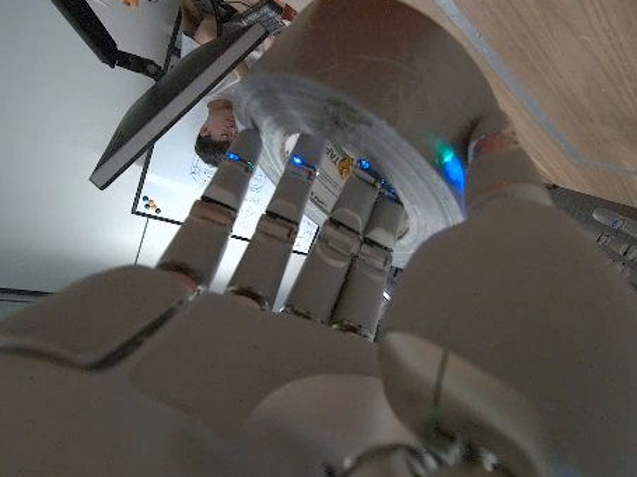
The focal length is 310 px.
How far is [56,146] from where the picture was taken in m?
1.858

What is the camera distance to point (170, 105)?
537mm

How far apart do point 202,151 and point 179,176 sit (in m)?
0.363

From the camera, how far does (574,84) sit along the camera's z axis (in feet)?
0.966

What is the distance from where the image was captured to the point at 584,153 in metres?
0.435

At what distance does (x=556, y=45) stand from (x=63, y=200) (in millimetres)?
2357

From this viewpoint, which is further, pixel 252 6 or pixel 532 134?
pixel 252 6

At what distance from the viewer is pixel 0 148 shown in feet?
5.824

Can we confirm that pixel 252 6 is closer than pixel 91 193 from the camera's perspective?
Yes

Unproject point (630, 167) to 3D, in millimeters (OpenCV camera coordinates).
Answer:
(454, -96, 403)

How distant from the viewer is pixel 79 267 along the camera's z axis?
2085 mm

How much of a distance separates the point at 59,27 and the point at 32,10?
9.5cm

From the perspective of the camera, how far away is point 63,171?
1906 mm

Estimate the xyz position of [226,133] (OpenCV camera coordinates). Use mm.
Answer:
(-444, -477, 1598)

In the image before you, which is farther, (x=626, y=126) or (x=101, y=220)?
(x=101, y=220)

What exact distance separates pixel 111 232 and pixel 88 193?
0.242m

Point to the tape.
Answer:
(374, 87)

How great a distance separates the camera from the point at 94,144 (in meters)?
1.920
